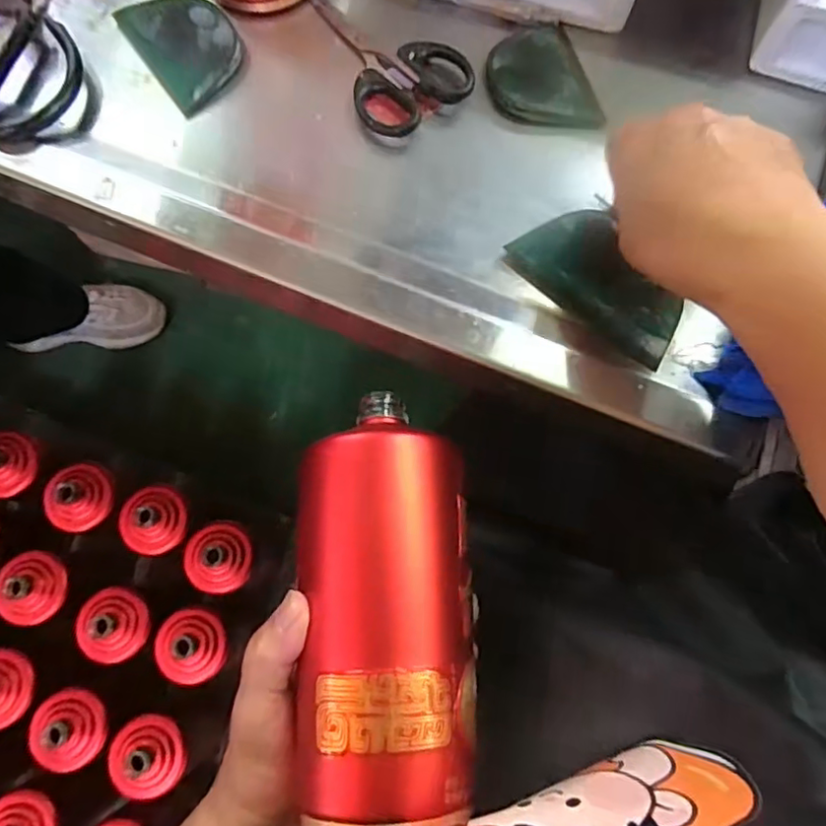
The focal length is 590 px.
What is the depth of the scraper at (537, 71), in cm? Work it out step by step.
Opposite edges: (484, 83), (590, 83)
Physical size ≈ 6.4 cm
Size in pixels = 590 - 484 = 106 px
Depth = focal length · physical size / size in pixels = 590 · 6.4 / 106 = 35.6 cm
